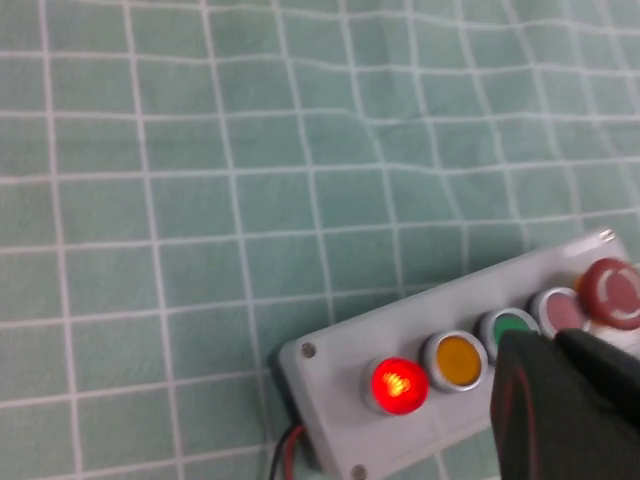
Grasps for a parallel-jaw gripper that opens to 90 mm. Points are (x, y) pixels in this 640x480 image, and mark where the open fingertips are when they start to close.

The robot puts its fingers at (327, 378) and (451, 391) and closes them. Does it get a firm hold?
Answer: Yes

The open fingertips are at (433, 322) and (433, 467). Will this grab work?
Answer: No

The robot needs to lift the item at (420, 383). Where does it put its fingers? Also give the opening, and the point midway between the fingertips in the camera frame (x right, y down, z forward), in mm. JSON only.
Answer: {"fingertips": [[380, 335], [401, 439]], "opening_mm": 46, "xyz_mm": [35, 62, 272]}

